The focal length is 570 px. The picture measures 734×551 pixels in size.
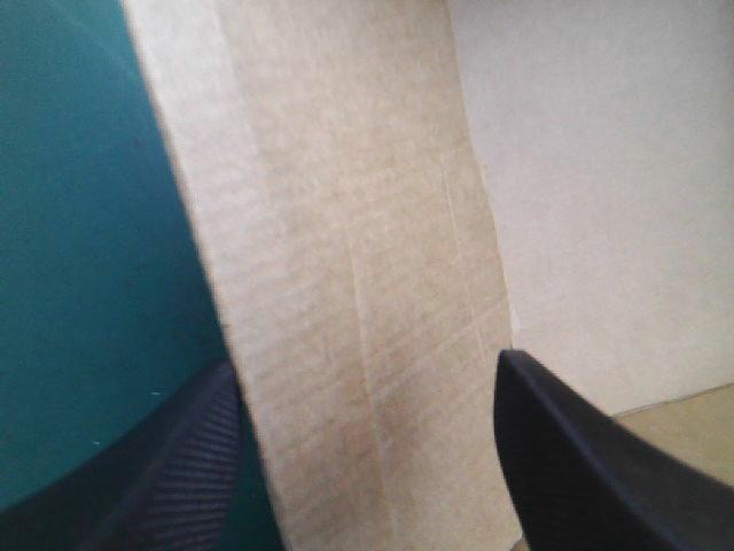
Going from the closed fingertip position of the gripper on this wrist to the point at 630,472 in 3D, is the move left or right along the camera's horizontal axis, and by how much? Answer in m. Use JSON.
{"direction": "right", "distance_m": 0.033}

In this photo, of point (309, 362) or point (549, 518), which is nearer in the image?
point (549, 518)

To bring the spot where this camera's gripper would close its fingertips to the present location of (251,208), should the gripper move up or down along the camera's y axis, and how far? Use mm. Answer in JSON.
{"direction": "up", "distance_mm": 40}

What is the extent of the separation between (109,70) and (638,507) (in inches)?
8.04

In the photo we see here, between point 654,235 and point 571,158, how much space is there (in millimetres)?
48

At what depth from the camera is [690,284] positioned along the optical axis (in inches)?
9.27

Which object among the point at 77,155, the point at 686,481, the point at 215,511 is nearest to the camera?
the point at 686,481

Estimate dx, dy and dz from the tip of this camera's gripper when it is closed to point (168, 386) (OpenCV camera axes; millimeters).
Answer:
(-78, 23, 103)

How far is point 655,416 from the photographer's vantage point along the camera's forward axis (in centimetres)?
23.8

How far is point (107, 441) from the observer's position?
0.731 feet

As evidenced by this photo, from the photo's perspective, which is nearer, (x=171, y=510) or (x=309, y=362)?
(x=171, y=510)

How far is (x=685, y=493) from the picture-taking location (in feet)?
0.224

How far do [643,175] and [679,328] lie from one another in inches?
2.64

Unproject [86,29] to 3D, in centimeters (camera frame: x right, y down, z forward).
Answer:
(-9.6, -7.6, 19.9)

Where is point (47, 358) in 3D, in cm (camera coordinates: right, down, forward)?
(-11.9, 4.2, 21.6)

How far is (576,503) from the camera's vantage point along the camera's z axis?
8.1 cm

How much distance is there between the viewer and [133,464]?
0.078 metres

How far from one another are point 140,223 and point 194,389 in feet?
0.420

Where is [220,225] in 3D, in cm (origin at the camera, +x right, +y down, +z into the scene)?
(-2.8, -0.4, 11.1)

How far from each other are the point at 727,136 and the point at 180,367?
234 millimetres

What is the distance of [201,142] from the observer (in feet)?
0.356

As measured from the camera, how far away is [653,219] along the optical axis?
22.9 cm

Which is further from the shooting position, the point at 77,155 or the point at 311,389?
the point at 77,155

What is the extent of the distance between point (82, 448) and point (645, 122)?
9.96 inches

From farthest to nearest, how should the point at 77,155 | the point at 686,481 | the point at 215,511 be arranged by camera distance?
the point at 77,155 > the point at 215,511 > the point at 686,481

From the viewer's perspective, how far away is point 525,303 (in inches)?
9.00

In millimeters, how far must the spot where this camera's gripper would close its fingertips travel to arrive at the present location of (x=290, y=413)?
18
